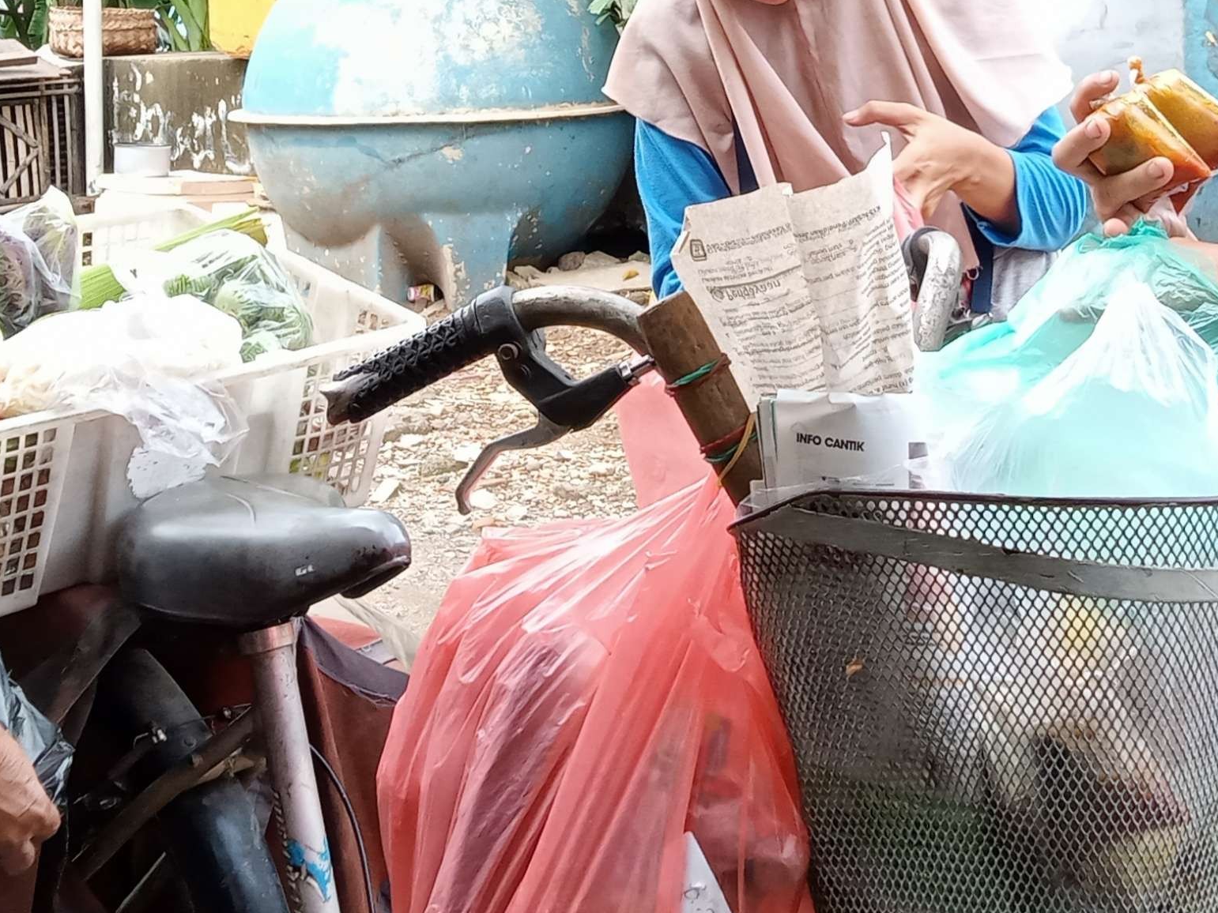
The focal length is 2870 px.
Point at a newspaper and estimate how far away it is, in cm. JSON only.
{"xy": [803, 284], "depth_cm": 173.2}
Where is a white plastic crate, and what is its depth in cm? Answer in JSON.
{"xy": [81, 458], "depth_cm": 241.3}
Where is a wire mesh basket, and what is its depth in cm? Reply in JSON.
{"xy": [1062, 724], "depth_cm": 166.6}
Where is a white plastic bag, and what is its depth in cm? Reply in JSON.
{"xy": [1106, 416], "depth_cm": 170.3}
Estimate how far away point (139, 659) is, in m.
2.514
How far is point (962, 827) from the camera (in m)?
1.727
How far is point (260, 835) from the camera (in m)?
2.456
